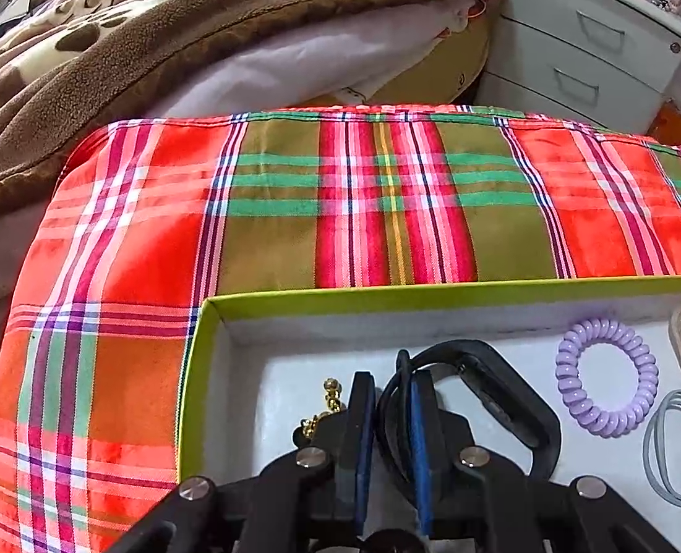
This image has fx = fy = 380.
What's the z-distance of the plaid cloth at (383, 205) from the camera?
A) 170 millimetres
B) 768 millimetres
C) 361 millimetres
A
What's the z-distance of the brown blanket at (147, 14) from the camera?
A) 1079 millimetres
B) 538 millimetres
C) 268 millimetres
C
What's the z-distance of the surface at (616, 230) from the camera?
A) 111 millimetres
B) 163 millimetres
B
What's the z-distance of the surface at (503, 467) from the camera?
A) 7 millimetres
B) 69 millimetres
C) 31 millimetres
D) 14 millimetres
B
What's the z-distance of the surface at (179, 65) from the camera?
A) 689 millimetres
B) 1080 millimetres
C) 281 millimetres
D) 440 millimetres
C
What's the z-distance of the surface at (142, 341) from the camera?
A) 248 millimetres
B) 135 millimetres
B
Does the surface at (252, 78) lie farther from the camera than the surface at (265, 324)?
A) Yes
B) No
A
